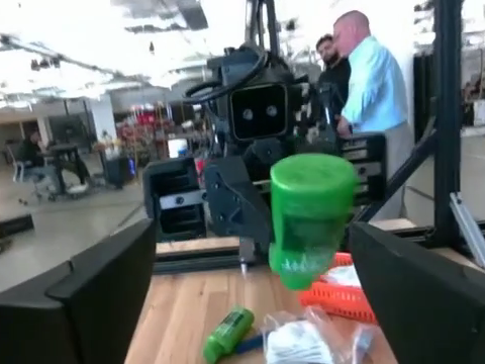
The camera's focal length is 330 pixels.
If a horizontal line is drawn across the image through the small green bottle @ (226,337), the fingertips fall above it.
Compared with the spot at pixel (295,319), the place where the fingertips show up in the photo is higher.
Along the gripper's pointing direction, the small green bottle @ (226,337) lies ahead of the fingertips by 252 millimeters.
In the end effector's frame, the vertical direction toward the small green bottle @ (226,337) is down.
